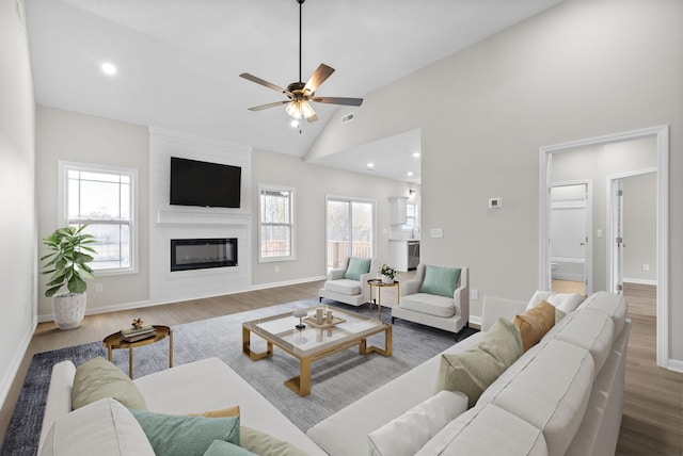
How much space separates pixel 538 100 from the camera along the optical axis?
3.53 metres

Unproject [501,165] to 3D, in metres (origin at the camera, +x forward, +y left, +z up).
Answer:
(3.84, -2.02, 0.79)

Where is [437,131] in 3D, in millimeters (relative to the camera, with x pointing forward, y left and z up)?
(4453, -1404, 1420)

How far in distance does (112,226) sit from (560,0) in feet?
21.6

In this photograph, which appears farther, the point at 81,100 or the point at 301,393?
the point at 81,100

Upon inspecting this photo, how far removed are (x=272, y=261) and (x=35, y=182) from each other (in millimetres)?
3752

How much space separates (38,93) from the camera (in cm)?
398

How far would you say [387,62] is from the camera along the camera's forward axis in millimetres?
4508

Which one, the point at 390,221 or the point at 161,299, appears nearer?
the point at 161,299

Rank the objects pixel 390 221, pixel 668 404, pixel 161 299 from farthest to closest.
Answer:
pixel 390 221
pixel 161 299
pixel 668 404

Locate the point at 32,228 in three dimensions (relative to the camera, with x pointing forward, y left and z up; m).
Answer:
(3.64, 3.71, -0.01)

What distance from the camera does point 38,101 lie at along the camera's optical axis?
4082mm

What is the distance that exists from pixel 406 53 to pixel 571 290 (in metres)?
5.45

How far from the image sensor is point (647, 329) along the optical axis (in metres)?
3.71

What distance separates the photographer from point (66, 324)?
12.4ft

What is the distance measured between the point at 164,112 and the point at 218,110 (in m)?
0.80

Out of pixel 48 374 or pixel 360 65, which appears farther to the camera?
pixel 360 65

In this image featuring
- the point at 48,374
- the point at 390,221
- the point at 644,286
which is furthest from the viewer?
the point at 390,221

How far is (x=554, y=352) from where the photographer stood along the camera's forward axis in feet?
3.72

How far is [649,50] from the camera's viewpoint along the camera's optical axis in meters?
2.84

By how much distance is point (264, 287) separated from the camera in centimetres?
625

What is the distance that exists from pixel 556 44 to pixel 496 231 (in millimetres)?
2198

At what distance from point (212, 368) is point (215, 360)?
11 centimetres
